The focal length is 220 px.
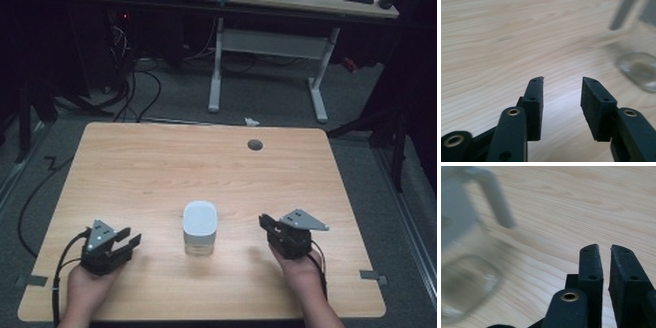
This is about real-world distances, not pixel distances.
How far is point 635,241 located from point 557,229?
9.3 centimetres

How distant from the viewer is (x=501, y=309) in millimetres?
201

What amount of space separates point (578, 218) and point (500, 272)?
0.377 feet

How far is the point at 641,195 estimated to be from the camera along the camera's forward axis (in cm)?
29.2

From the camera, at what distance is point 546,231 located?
10.45 inches

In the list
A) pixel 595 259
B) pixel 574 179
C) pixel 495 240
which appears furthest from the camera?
pixel 574 179

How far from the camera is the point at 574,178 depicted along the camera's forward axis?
1.136 feet

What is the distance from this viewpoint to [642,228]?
0.802 feet

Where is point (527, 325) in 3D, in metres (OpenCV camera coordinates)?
(-0.017, 0.066, 0.186)

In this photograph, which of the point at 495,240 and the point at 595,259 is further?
the point at 495,240

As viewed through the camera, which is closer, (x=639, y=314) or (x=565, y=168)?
(x=639, y=314)

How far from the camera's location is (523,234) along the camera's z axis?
0.27 m

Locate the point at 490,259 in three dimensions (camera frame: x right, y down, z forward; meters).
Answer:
(-0.061, 0.014, 0.248)

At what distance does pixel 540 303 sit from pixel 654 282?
0.11m

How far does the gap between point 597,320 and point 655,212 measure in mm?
233

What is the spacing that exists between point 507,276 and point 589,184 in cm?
19.1

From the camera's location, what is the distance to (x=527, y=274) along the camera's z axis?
0.23m

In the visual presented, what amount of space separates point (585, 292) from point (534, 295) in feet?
0.45

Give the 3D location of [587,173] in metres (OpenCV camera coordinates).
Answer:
(0.065, -0.120, 0.354)

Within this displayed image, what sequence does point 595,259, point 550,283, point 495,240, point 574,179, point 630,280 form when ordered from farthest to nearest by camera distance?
1. point 574,179
2. point 495,240
3. point 550,283
4. point 595,259
5. point 630,280

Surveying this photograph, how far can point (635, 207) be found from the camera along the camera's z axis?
27.4 centimetres

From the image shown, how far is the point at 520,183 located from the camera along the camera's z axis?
0.36 meters

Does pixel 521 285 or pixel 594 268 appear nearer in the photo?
pixel 594 268
